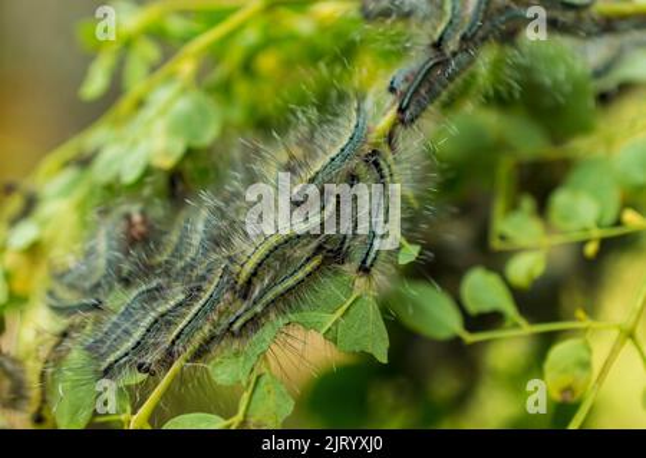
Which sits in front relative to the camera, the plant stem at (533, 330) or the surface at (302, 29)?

Between the plant stem at (533, 330) and the surface at (302, 29), the one more in the foreground is the plant stem at (533, 330).

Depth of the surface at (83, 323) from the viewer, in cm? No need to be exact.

The estimated depth of the surface at (83, 323) from the camera is 40 cm.

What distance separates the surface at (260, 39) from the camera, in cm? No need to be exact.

The depth of the surface at (260, 39) is 50 cm.

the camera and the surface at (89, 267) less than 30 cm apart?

no

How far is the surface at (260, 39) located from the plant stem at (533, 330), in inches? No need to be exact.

The surface at (260, 39) and the plant stem at (533, 330) are 6 in apart.

